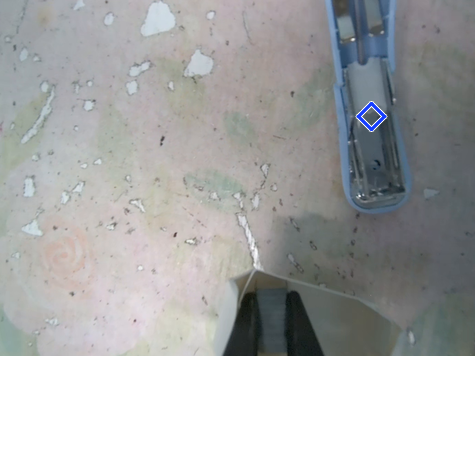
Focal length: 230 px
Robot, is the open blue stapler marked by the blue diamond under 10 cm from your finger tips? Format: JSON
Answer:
{"estimate": true}
